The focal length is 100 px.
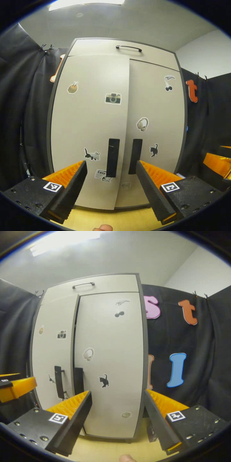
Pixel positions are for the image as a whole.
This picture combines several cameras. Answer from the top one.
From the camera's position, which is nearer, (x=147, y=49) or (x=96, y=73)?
(x=96, y=73)

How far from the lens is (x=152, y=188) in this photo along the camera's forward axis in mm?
69

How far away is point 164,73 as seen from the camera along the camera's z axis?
0.329 metres

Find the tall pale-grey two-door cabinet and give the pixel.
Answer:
[129, 51]

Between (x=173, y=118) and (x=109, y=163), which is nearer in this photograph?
(x=109, y=163)

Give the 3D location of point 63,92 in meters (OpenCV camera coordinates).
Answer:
(-0.159, -0.080, 0.282)

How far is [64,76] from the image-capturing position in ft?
0.947

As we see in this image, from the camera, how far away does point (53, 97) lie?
0.938 feet

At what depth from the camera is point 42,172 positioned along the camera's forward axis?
56.3cm

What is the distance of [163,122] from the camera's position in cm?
30.9

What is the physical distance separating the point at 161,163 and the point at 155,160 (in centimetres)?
2.8

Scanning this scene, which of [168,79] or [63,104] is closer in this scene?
[63,104]

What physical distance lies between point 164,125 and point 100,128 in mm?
203

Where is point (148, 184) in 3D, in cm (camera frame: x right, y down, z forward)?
(3.5, 8.1, 7.9)

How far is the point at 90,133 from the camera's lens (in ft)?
0.881

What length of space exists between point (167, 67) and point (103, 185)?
1.773 feet

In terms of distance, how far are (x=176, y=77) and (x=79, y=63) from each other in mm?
368

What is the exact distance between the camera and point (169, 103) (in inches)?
12.41
